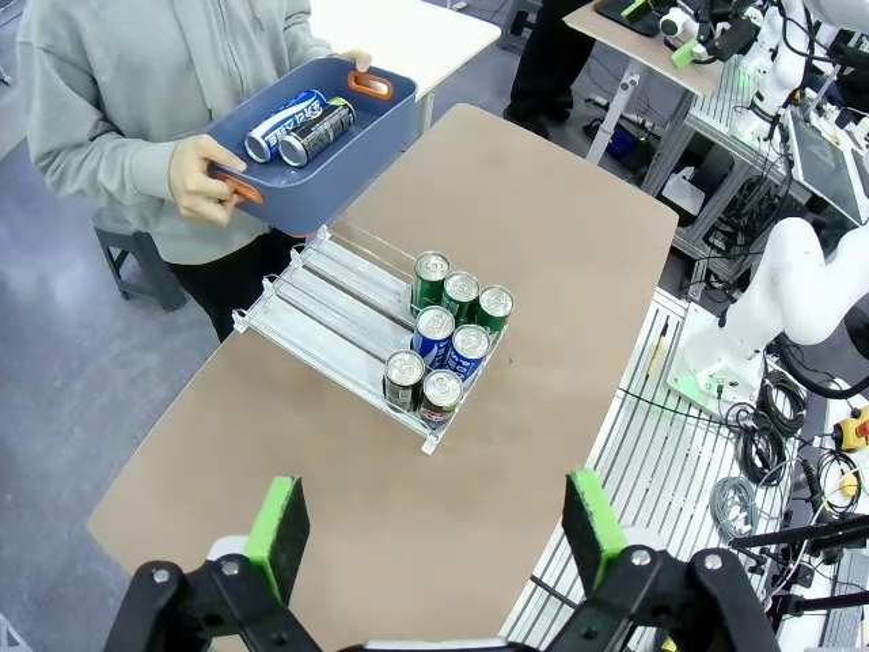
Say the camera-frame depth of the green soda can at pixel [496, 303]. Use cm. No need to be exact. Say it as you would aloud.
sixty-eight centimetres
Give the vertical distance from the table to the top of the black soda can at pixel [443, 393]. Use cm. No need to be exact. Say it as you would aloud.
twelve centimetres
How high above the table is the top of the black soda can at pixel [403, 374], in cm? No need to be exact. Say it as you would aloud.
twelve centimetres
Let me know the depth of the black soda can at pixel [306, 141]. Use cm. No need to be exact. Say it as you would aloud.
sixty-one centimetres
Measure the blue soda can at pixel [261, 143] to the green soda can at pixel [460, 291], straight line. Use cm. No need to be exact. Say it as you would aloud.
thirty-four centimetres
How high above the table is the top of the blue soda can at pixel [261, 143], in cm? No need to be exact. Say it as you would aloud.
twenty-seven centimetres
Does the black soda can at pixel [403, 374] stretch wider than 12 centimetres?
no
